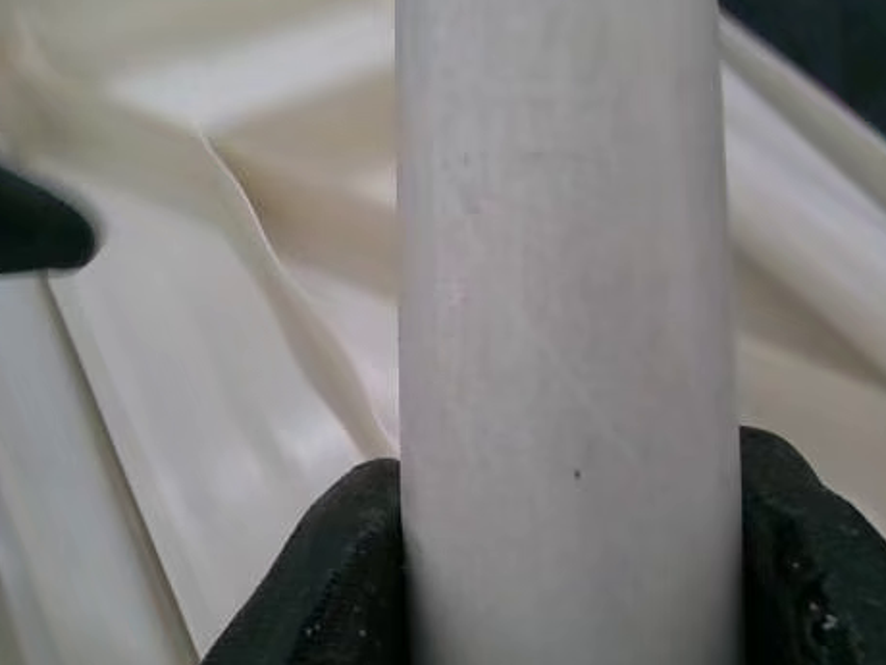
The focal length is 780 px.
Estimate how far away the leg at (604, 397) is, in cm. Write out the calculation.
Physical size ~ 3.2 cm
Edge pixels: (400, 403), (734, 394)
Size in pixels = sqrt((734 - 400)**2 + (403 - 394)**2) = 334 px
Distance from the camera = focal length * physical size / size in pixels = 780 * 3.2 / 334 = 7.5 cm
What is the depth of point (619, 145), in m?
0.07
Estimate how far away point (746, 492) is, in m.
0.07
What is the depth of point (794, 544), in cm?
6.7
